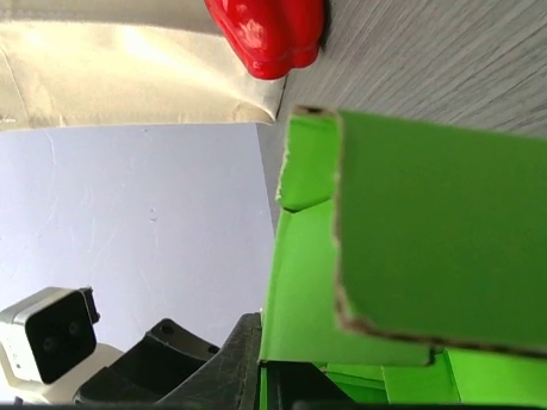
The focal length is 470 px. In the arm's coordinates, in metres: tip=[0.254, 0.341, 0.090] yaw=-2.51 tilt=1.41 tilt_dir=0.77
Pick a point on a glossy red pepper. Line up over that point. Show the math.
Glossy red pepper: pixel (272, 26)
Spot straight below the gripper: (485, 297)
Offset right in the picture ≈ -0.183 m
Offset up in the picture ≈ -0.008 m (measured in the arm's xy plane; from this camera angle, the point appears above the landing spot)
Picture right, in the arm's axes = (cos(yaw), sin(yaw)) = (cos(-2.51), sin(-2.51)) = (-0.807, -0.590)
Picture up, in the arm's axes = (-sin(yaw), cos(yaw)) = (0.590, -0.807)
Move = offset right × picture right + offset up × picture up = -0.183 × (-0.807, -0.590) + (-0.008) × (0.590, -0.807) = (0.143, 0.114) m
Goal = tip + move = (0.254, 0.341) + (0.143, 0.114) = (0.397, 0.455) m
Length of the move = √(0.143² + 0.114²) = 0.183 m
Lined up already (within 0.02 m)? 0.183 ≥ 0.02, so no
